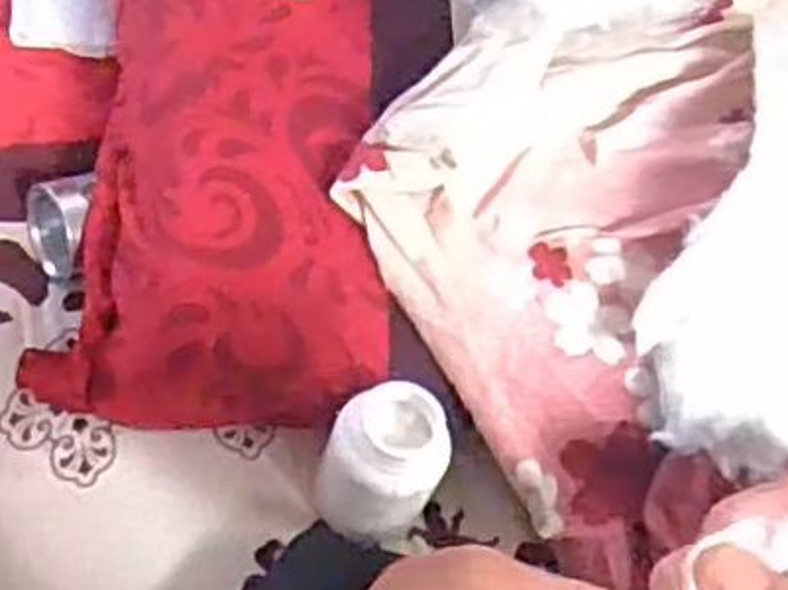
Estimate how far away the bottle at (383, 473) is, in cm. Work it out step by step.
Endpoints: (387, 380), (387, 546)
Actual size ~ 7.7 cm
Size in pixels = 546 - 380 = 166 px
Focal length ~ 1190 px
Distance from the camera = focal length * actual size / size in pixels = 1190 * 7.7 / 166 = 55.2 cm
